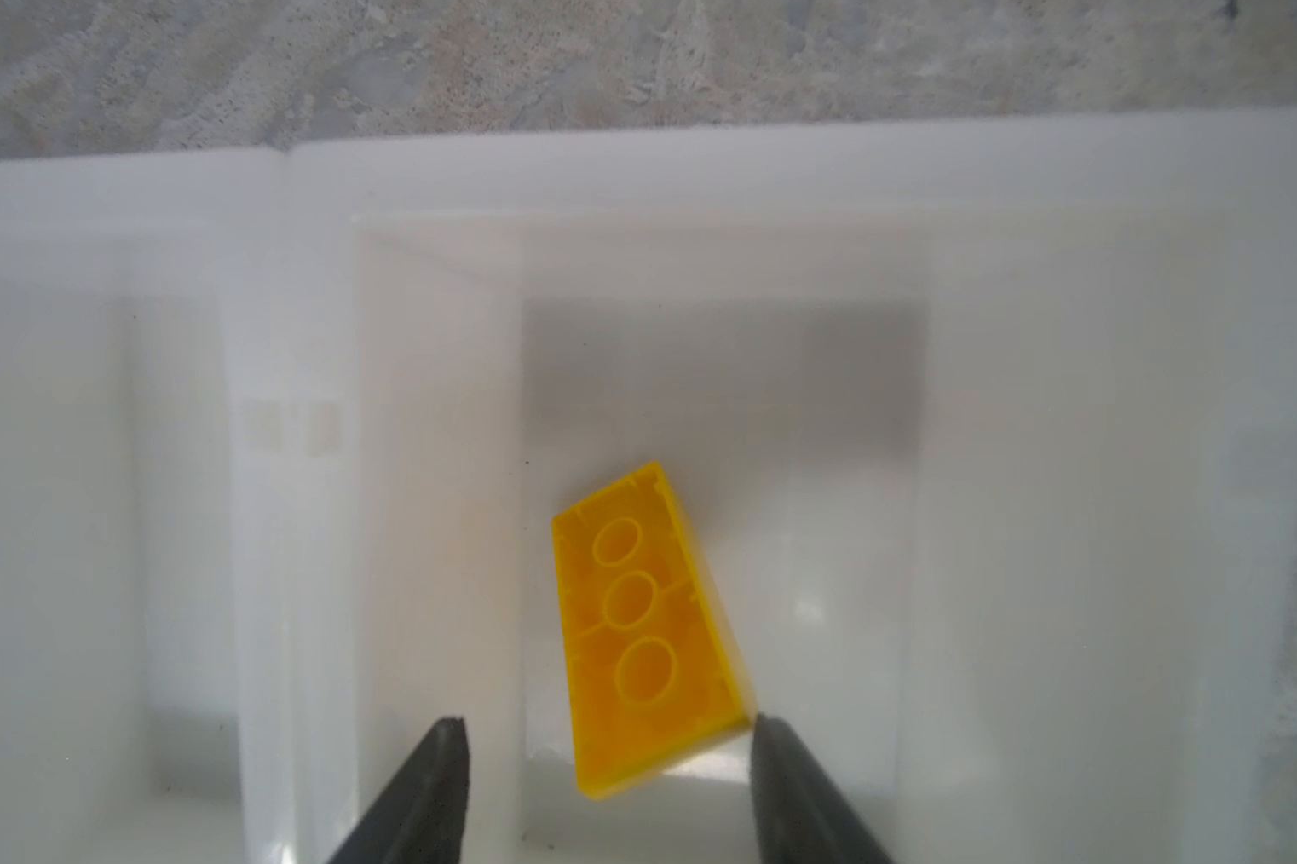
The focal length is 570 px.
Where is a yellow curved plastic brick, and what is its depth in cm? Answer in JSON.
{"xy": [660, 692], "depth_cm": 9.7}
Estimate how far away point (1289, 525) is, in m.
0.062
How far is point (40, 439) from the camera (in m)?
0.146
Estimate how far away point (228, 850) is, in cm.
16.1
